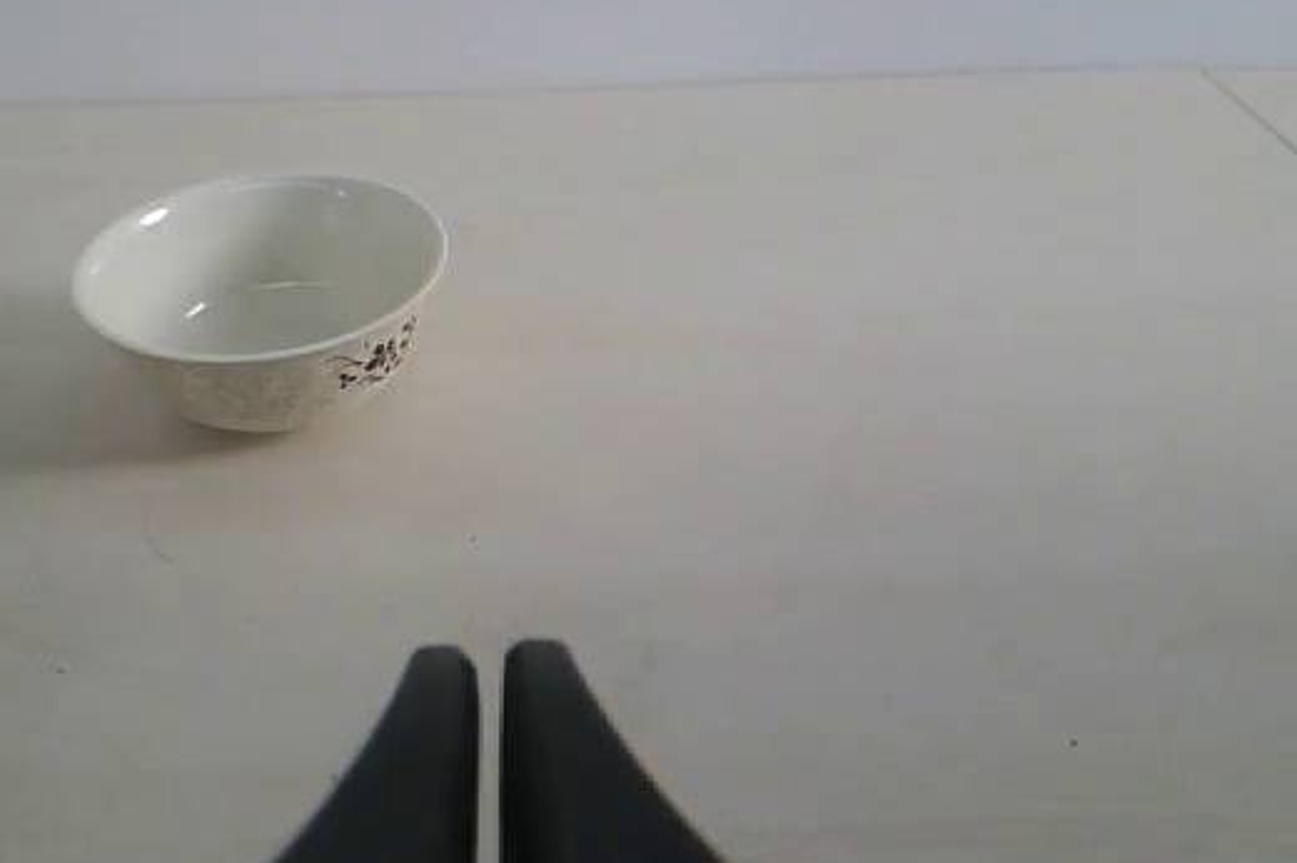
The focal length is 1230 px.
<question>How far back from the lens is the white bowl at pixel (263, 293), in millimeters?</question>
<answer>The camera is 474 millimeters from the white bowl at pixel (263, 293).</answer>
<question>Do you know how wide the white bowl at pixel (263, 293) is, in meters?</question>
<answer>0.110 meters, roughly.</answer>
